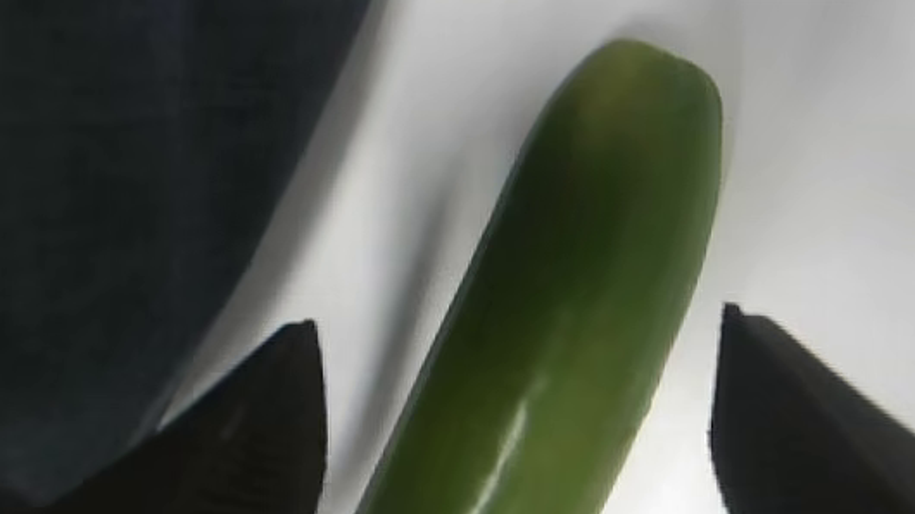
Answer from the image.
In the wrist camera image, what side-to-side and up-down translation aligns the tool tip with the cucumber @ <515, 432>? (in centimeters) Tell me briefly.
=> Adjust 0.1 centimeters to the left and 3.3 centimeters down.
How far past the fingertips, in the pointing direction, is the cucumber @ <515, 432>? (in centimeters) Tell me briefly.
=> 2.9 centimeters.
